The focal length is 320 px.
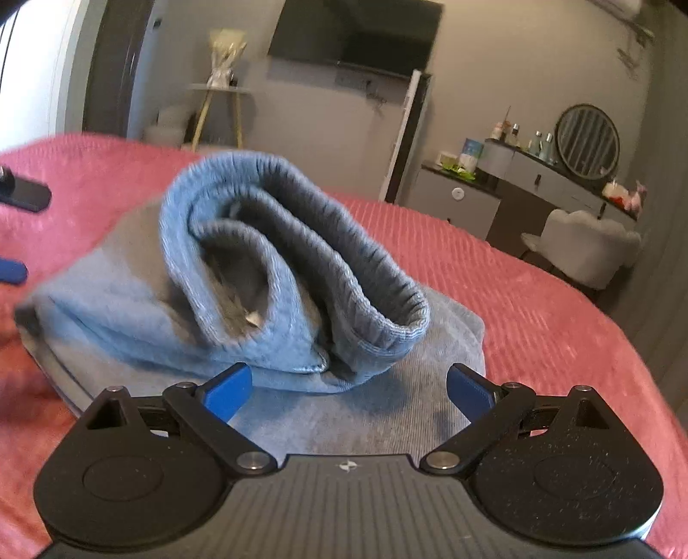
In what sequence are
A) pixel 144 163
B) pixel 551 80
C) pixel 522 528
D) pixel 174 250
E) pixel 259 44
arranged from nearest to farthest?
pixel 522 528, pixel 174 250, pixel 144 163, pixel 551 80, pixel 259 44

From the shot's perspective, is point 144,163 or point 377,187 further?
point 377,187

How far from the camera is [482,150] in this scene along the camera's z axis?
148.2cm

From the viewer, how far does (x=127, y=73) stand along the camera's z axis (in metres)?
1.707

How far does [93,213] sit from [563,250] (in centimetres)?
150.2

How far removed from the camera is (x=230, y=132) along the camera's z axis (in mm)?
1895

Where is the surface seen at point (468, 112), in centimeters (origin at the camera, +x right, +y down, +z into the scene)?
(64.7, -96.6, 148.3)

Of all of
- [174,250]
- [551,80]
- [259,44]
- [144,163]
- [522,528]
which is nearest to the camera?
[522,528]

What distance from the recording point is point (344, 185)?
190.3 centimetres

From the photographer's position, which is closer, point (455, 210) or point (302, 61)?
point (455, 210)

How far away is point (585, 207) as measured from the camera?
1.200 metres

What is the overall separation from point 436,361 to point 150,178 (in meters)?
0.563

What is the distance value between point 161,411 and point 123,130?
3.029m

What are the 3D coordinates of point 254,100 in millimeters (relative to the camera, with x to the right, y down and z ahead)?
(-635, -1244, 1791)

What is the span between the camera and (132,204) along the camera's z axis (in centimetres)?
38.2

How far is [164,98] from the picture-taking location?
1.815m

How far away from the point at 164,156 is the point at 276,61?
5.147 ft

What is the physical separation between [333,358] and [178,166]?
0.578 m

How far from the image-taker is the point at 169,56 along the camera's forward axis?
5.412ft

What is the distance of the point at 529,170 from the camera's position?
1226 mm

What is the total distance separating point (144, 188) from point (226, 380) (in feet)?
1.649

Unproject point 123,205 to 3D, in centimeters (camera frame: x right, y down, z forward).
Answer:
(-33.4, -12.3, 37.5)

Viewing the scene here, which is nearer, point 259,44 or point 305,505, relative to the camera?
point 305,505
